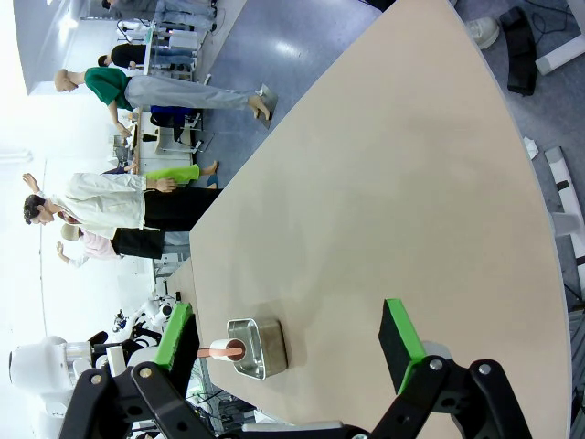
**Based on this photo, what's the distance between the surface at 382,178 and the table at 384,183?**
Around 0.3 inches.

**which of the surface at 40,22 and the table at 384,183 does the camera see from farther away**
The surface at 40,22.

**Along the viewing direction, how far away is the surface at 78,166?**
Around 175.2 inches.

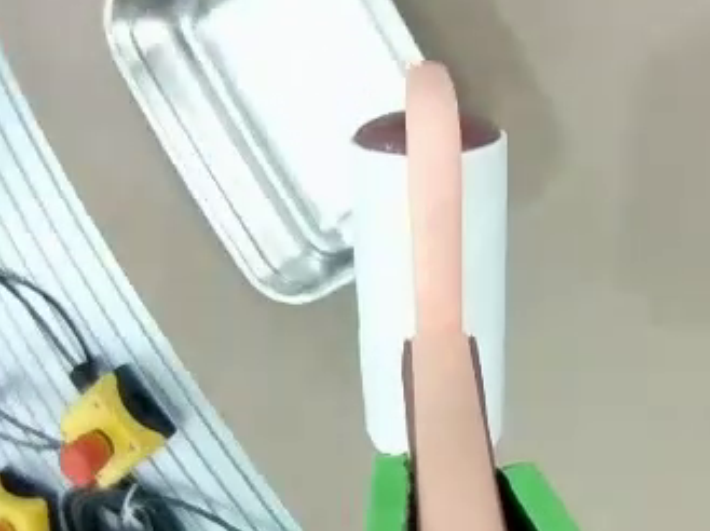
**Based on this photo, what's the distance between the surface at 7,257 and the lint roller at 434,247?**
Around 25.3 inches.

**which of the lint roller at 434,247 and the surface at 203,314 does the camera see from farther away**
The surface at 203,314.

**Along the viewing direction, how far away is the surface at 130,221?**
Around 18.2 inches.

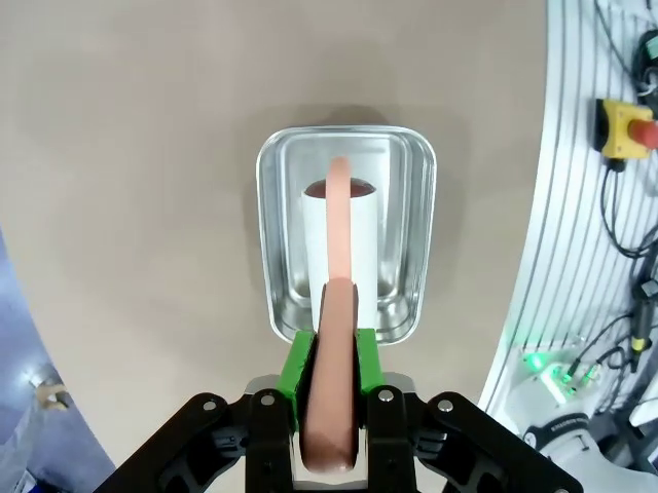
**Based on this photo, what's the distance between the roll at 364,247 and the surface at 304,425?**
Around 4.6 inches.

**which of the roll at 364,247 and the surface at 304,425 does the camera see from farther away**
The roll at 364,247.

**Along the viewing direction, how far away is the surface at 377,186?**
Around 12.3 inches.

